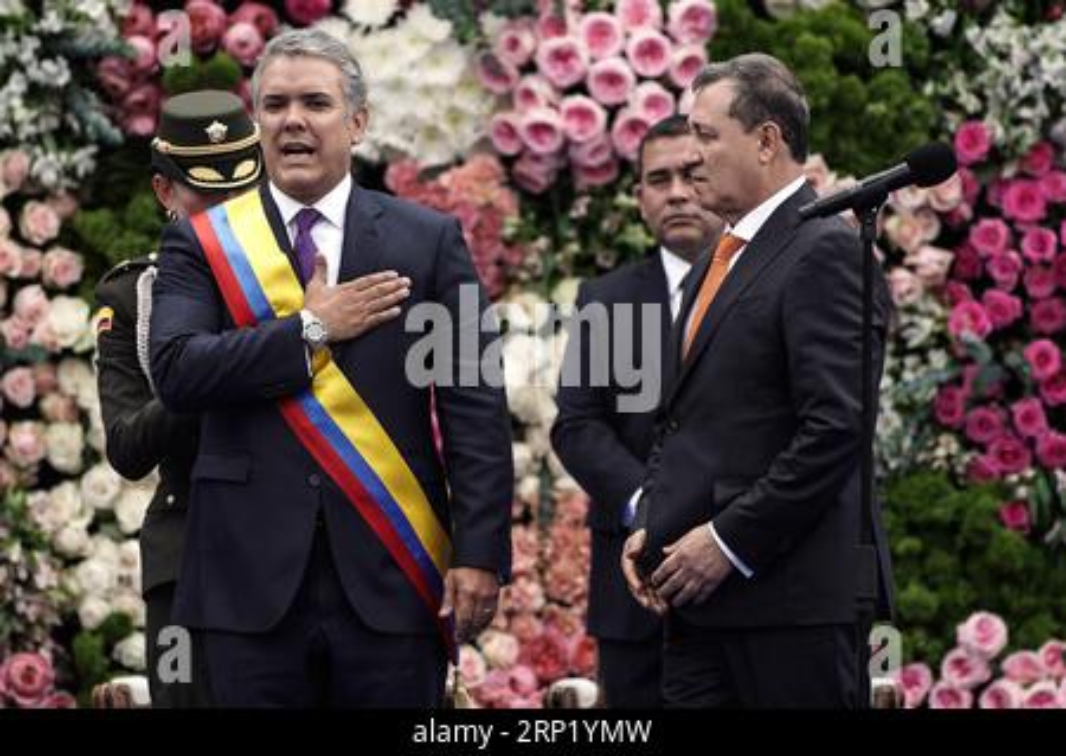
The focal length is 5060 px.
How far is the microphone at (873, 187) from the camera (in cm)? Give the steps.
Opposite edges: (803, 220), (951, 146)
Physical span across the line of sight ≈ 31.8 cm
Span in the image = √((951 − 803)² + (220 − 146)²) = 165 px
Depth = focal length × physical span / span in the image = 5060 × 31.8 / 165 = 975.2 cm
